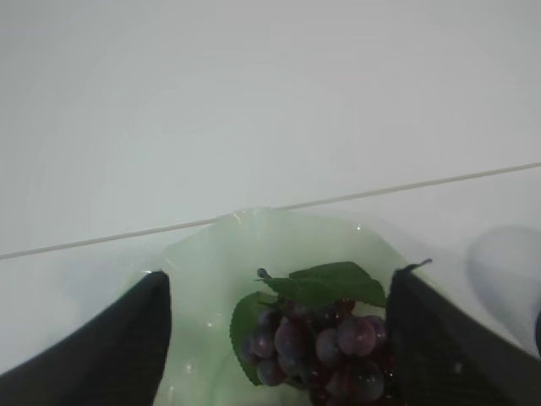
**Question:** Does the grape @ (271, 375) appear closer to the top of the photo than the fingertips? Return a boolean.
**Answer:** false

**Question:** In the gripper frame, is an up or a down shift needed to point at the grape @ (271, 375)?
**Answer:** down

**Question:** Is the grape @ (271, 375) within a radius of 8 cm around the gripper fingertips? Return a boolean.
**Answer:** false

